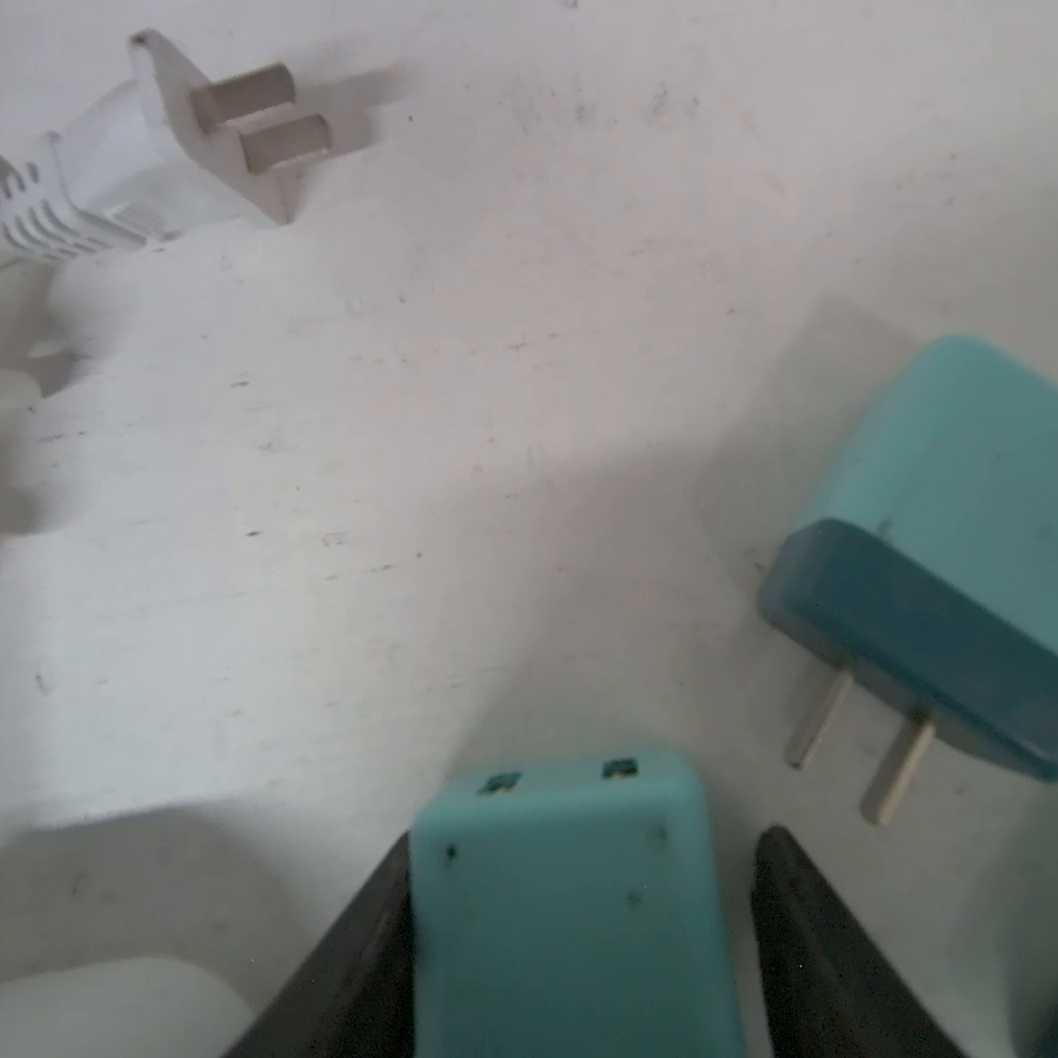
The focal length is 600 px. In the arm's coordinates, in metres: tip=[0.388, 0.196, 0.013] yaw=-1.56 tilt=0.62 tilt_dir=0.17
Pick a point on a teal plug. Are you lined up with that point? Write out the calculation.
Teal plug: at (565, 908)
Going straight down, the gripper lands at: (587, 858)
Offset right in the picture ≈ 0.000 m
Offset up in the picture ≈ 0.002 m
Picture right, in the arm's axes = (cos(yaw), sin(yaw)) = (cos(-1.56), sin(-1.56)) = (0.011, -1.000)
Picture up, in the arm's axes = (-sin(yaw), cos(yaw)) = (1.000, 0.011)
Move = offset right × picture right + offset up × picture up = 0.000 × (0.011, -1.000) + 0.002 × (1.000, 0.011) = (0.002, 0.000) m
Goal = tip + move = (0.388, 0.196) + (0.002, 0.000) = (0.390, 0.196) m
Distance to move = √(0.002² + 0.000²) = 0.002 m
Lined up (within 0.02 m)? 0.002 < 0.02, so yes
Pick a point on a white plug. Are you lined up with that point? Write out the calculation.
White plug: at (209, 137)
Going straight down, the gripper lands at: (587, 858)
Offset right in the picture ≈ -0.058 m
Offset up in the picture ≈ 0.107 m
Picture right, in the arm's axes = (cos(yaw), sin(yaw)) = (cos(-1.56), sin(-1.56)) = (0.011, -1.000)
Picture up, in the arm's axes = (-sin(yaw), cos(yaw)) = (1.000, 0.011)
Move = offset right × picture right + offset up × picture up = -0.058 × (0.011, -1.000) + 0.107 × (1.000, 0.011) = (0.106, 0.059) m
Goal = tip + move = (0.388, 0.196) + (0.106, 0.059) = (0.494, 0.255) m
Distance to move = √(0.106² + 0.059²) = 0.121 m
Lined up (within 0.02 m)? 0.121 ≥ 0.02, so no
